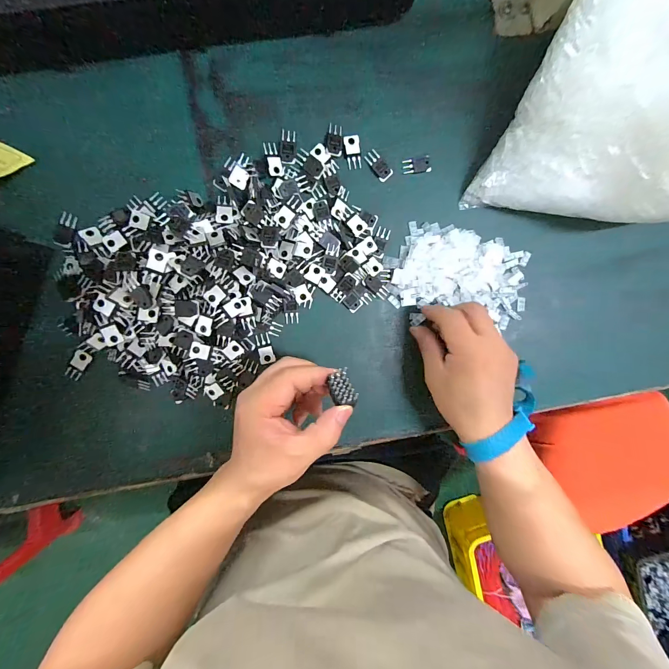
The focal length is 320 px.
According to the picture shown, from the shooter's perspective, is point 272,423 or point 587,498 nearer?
point 272,423

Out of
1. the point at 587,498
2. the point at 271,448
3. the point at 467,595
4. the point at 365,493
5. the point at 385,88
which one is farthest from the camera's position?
the point at 587,498

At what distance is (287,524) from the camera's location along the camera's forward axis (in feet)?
1.109

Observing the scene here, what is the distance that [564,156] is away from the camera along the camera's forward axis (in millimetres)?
279

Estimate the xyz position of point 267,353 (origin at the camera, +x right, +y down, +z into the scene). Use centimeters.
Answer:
(-7.0, 2.0, 32.6)

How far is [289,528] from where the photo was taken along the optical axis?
13.18 inches

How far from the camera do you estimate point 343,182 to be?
1.053 ft

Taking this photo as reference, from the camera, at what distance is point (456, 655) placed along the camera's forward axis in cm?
21.7

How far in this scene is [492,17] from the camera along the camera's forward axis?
32.7 cm

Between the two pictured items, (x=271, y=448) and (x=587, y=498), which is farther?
(x=587, y=498)

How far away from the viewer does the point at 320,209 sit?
316mm

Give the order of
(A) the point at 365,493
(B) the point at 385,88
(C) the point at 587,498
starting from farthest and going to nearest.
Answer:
(C) the point at 587,498
(A) the point at 365,493
(B) the point at 385,88

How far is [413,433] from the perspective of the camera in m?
0.352

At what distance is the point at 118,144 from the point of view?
0.300 m

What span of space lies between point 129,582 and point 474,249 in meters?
0.447

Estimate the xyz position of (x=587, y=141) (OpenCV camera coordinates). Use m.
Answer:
(0.215, -0.163, 0.268)

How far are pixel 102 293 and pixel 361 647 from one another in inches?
13.36

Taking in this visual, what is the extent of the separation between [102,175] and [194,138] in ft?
0.306

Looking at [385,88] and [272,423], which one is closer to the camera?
[272,423]

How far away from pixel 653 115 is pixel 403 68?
0.705 ft

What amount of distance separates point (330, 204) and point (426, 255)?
111mm

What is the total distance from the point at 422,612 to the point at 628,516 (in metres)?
0.947

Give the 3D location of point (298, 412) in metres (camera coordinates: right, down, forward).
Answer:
(-0.035, 0.073, 0.299)
